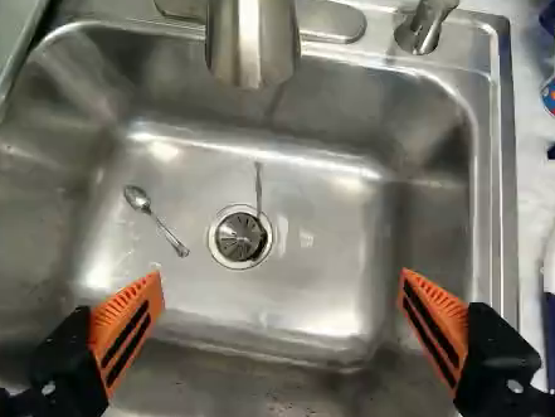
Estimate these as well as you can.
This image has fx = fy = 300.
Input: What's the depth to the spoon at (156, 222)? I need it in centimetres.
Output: 52.5
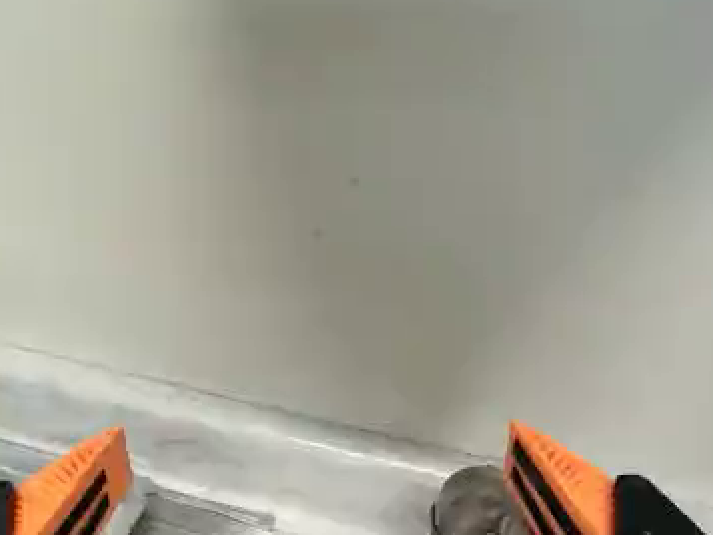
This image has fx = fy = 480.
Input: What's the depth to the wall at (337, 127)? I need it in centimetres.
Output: 27.1
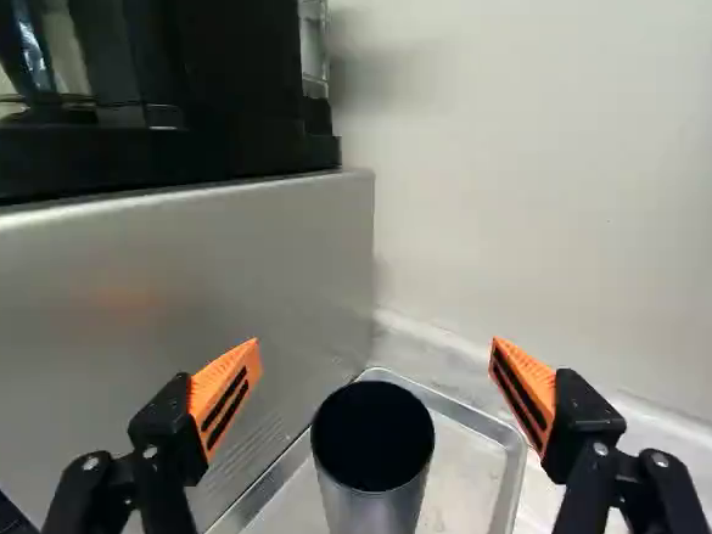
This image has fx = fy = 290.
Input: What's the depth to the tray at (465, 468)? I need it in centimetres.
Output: 33.0
